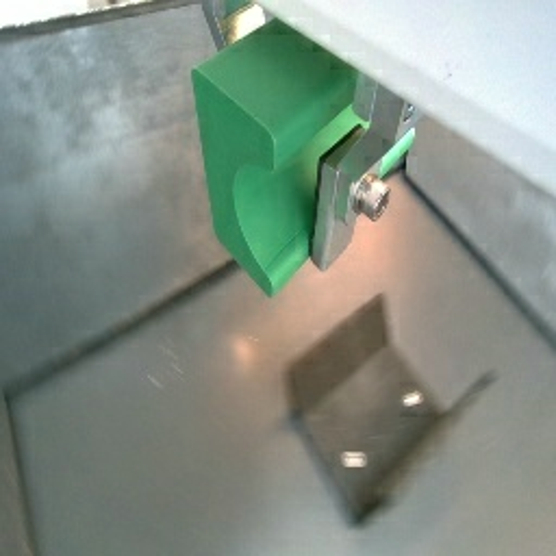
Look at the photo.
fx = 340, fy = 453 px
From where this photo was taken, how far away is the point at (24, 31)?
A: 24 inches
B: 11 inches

B

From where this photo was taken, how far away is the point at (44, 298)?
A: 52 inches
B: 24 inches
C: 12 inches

C

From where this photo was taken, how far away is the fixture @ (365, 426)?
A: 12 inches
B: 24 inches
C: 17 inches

A

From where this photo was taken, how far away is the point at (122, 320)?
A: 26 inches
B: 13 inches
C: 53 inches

B

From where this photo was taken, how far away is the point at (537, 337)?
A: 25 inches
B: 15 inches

B

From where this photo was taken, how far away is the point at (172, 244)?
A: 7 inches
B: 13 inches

B

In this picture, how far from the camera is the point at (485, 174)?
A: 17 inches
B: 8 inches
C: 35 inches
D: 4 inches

A

